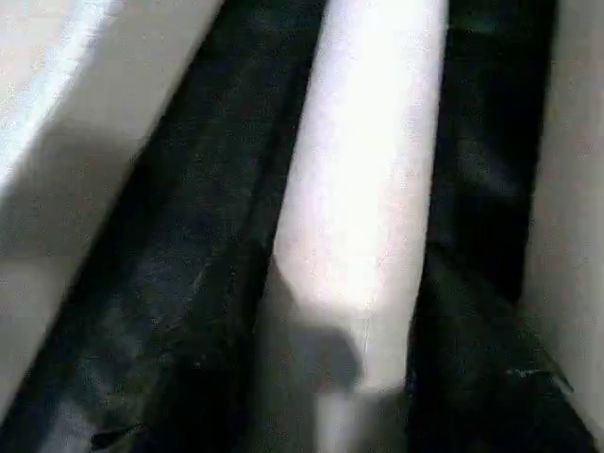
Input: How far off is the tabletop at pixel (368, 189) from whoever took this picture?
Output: 9.2 cm.
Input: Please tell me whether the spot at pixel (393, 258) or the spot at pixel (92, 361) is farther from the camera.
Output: The spot at pixel (92, 361).
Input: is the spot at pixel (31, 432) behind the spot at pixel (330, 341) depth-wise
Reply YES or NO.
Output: YES.
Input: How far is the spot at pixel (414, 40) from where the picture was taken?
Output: 11.0 cm.
